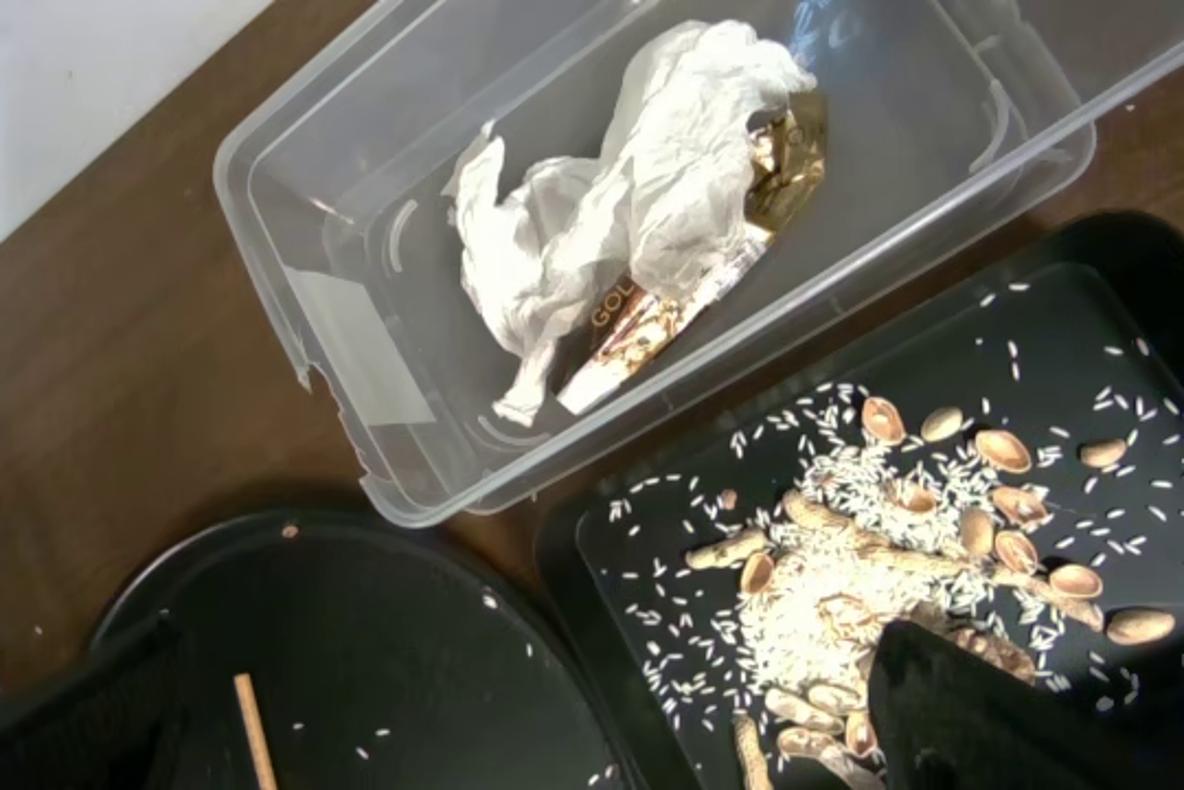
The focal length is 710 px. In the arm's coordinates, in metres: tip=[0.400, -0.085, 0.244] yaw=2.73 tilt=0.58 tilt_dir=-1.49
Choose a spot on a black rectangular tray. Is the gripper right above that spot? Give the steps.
Black rectangular tray: at (1108, 286)
Where the gripper would land: (689, 509)
Error right in the image ≈ 0.167 m
Error up in the image ≈ 0.095 m
Image right, in the arm's axes = (cos(yaw), sin(yaw)) = (cos(2.73), sin(2.73)) = (-0.916, 0.400)
Image up, in the arm's axes = (-sin(yaw), cos(yaw)) = (-0.400, -0.916)
Move = error right × image right + error up × image up = 0.167 × (-0.916, 0.400) + 0.095 × (-0.400, -0.916) = (-0.191, -0.020) m
Target = tip + move = (0.400, -0.085) + (-0.191, -0.020) = (0.209, -0.105) m
Length of the move = √((-0.191)² + (-0.020)²) = 0.192 m
Lined up (within 0.02 m)? 0.192 ≥ 0.02, so no
